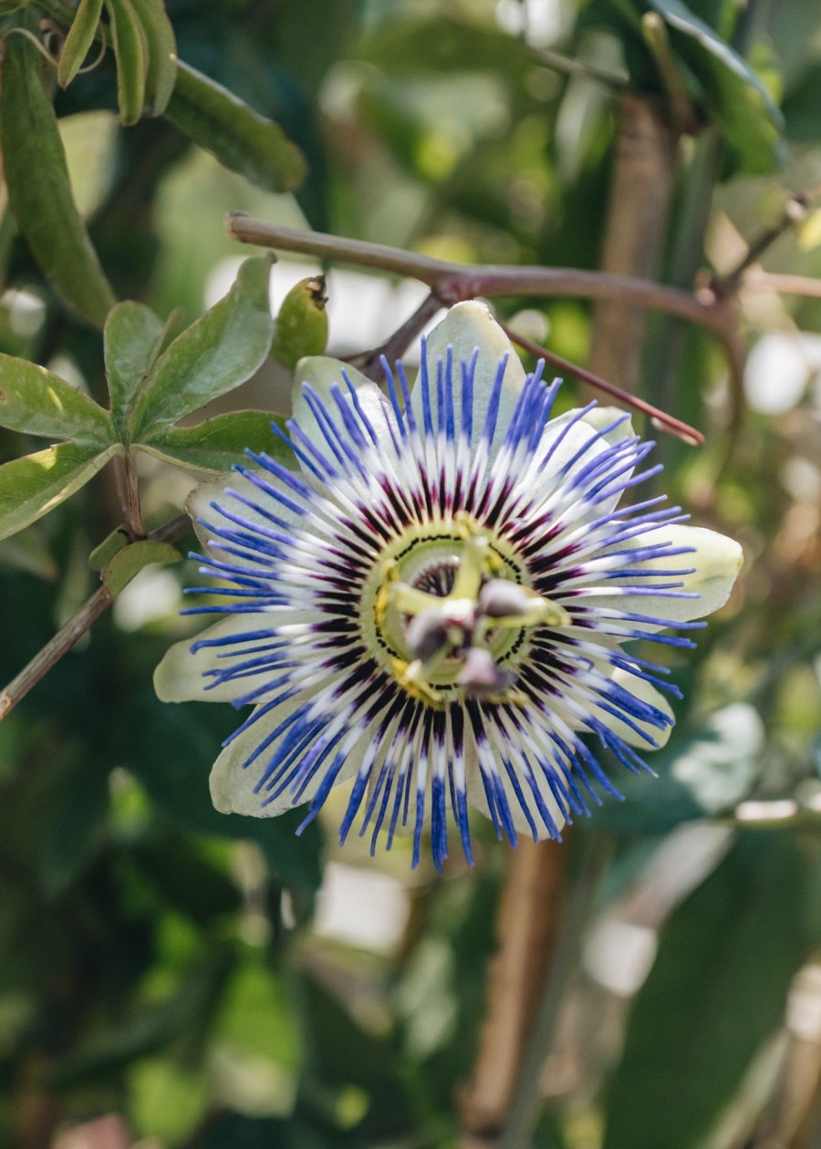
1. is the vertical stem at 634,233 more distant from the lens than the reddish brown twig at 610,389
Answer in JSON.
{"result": true}
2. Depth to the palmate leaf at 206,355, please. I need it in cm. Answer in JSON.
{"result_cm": 25.6}
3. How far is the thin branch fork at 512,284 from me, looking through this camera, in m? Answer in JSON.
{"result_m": 0.280}
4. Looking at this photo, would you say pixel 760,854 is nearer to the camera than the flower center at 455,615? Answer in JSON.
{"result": false}
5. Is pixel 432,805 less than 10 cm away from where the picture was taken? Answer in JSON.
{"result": false}
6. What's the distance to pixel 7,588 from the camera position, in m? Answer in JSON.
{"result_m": 0.346}
